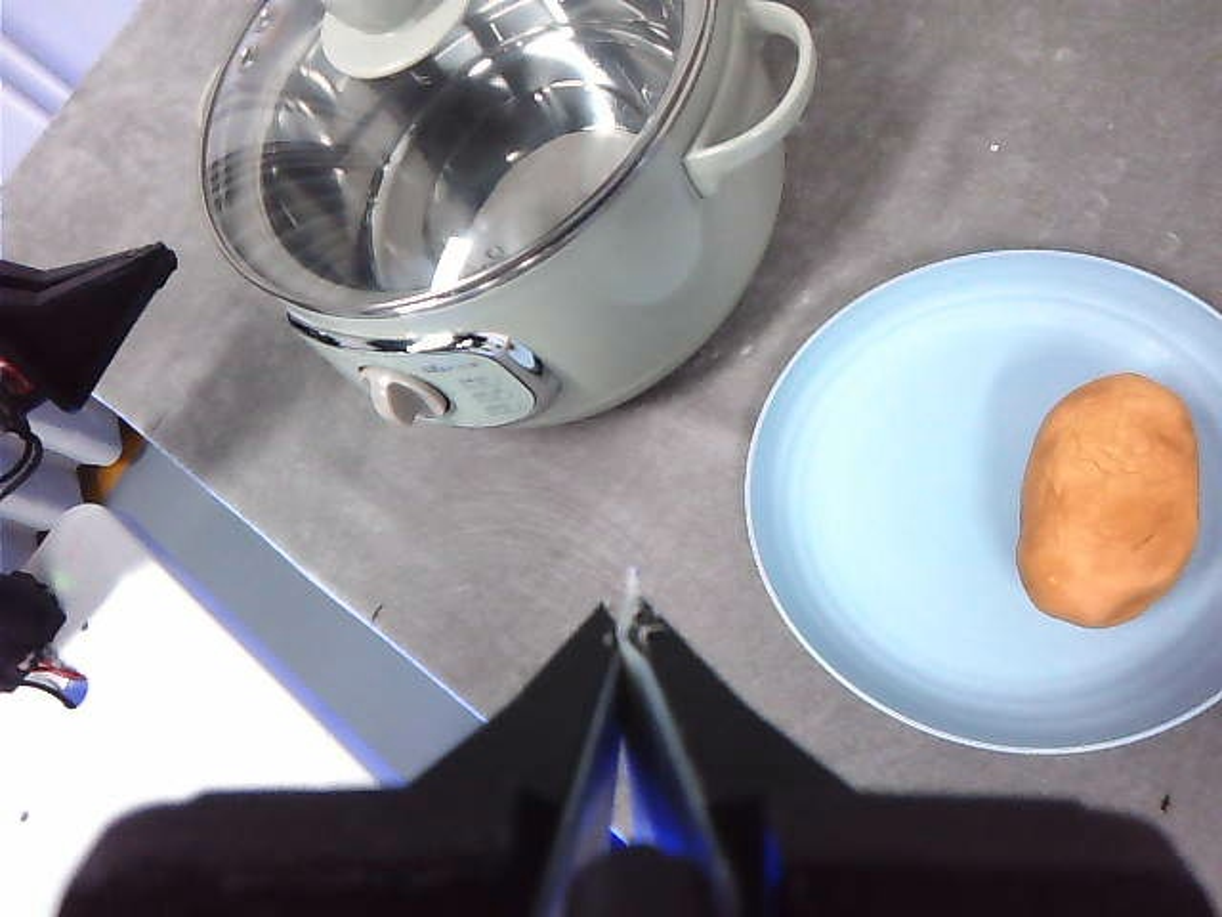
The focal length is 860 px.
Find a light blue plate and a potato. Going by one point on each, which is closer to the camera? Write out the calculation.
Light blue plate: at (898, 425), depth ≈ 37.3 cm
Potato: at (1110, 486), depth ≈ 28.6 cm
Depths: 28.6 < 37.3
Closer to the camera: potato
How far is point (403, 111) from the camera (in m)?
0.456
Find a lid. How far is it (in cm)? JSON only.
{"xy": [396, 191], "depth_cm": 45.7}
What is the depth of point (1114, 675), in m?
0.312
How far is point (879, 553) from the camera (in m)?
0.358
